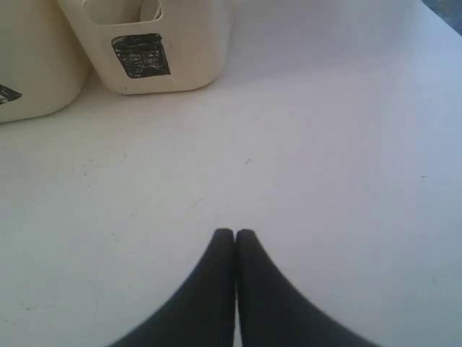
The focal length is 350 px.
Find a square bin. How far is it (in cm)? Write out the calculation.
Location: (144, 55)
Edges: (83, 46), (227, 46)
Apparent size = 227 - 83 = 144 px
Actual size ≈ 16.5 cm
Distance = focal length * actual size / apparent size = 350 * 16.5 / 144 = 40.1 cm
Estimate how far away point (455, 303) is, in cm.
22.4
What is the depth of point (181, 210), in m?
0.309
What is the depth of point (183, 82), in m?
0.422
